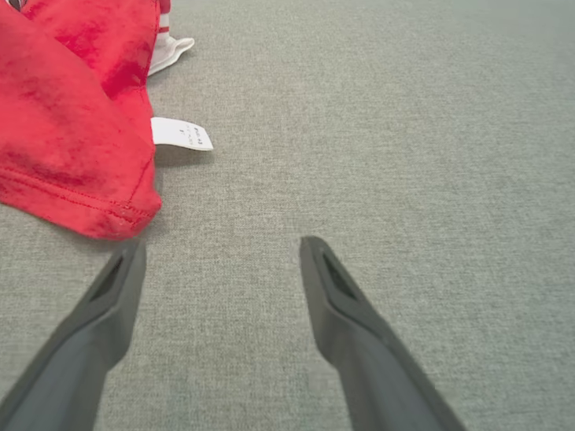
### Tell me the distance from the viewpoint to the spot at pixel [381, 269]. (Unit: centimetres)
Close to 18.4 centimetres.

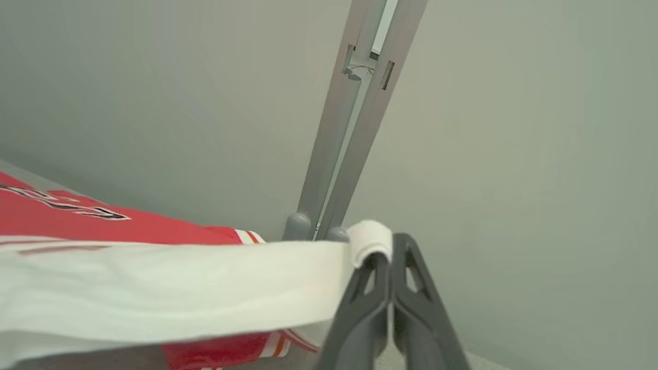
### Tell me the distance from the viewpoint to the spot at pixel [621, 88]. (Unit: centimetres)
Close to 40.4 centimetres.

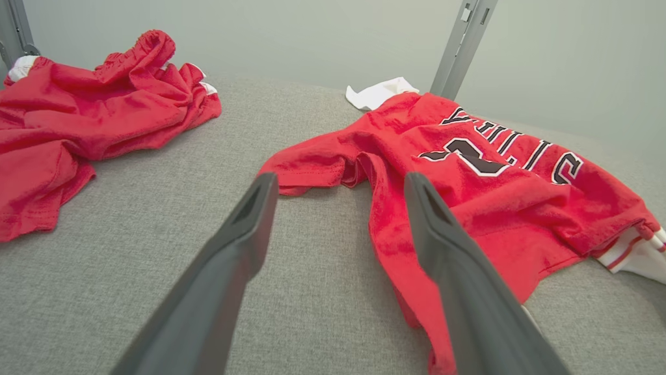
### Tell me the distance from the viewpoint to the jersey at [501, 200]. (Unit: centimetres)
Close to 25.3 centimetres.

